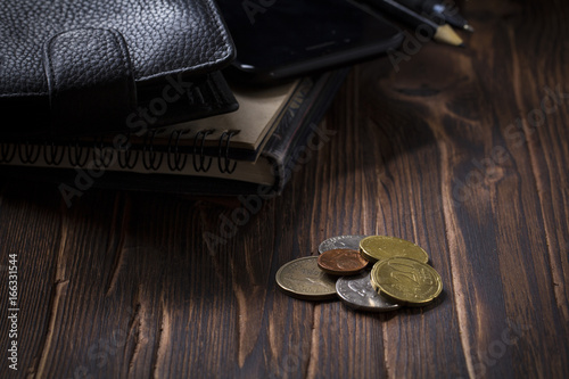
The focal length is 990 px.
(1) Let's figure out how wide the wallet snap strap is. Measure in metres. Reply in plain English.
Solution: Somewhere near 0.035 m.
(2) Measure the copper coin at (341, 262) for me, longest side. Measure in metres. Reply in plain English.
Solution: That's around 0.016 m.
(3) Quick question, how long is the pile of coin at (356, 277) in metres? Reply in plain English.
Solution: Roughly 0.053 m at its longest.
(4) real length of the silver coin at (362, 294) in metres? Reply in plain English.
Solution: Roughly 0.020 m at its longest.
